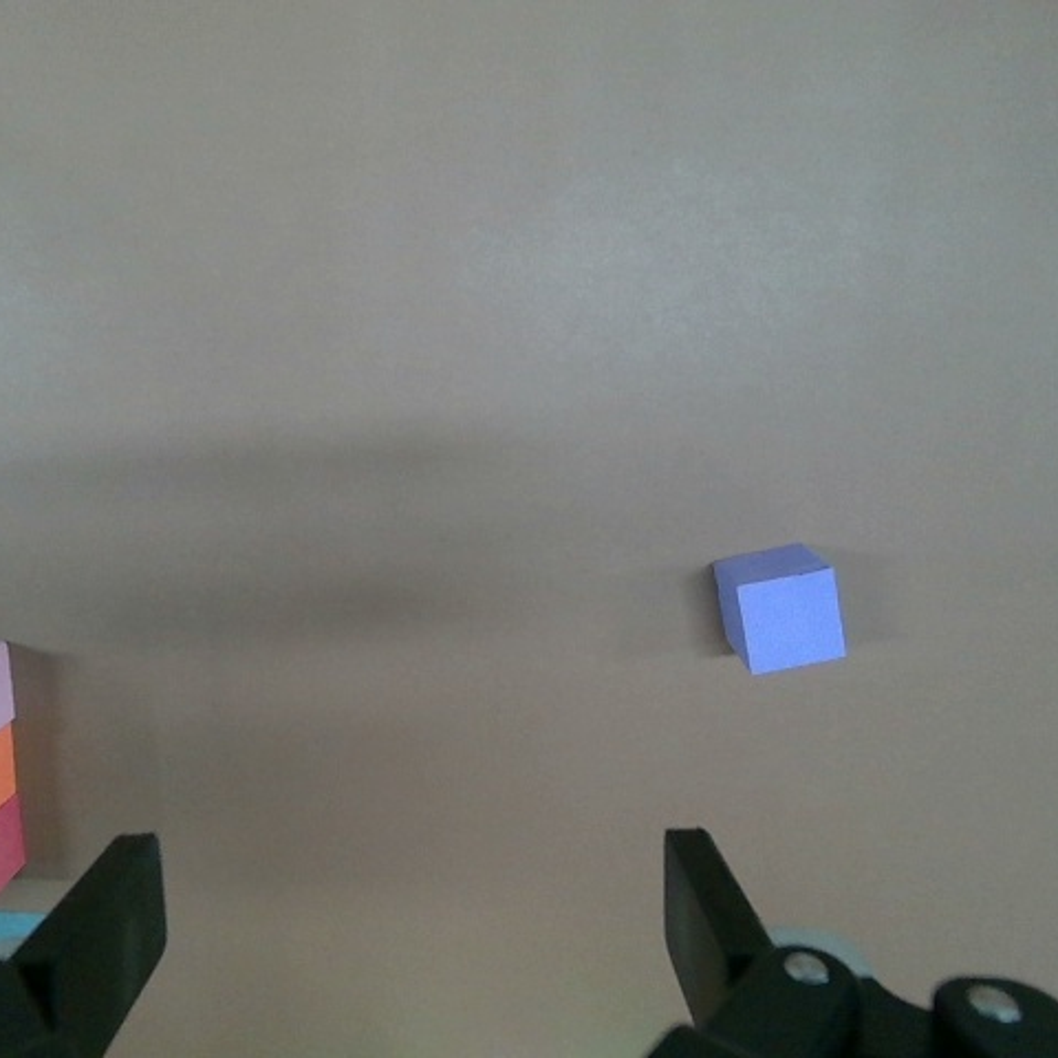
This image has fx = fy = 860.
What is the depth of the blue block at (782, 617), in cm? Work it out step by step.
Real size: about 7.7 cm
Endpoints: (769, 549), (792, 666)
Size in the image = sqrt((792 - 769)^2 + (666 - 549)^2) = 119 px
Depth = focal length * real size / size in the image = 860 * 7.7 / 119 = 55.6 cm
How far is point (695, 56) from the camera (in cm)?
51.3
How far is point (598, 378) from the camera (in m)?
0.56
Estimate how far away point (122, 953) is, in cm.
13.6
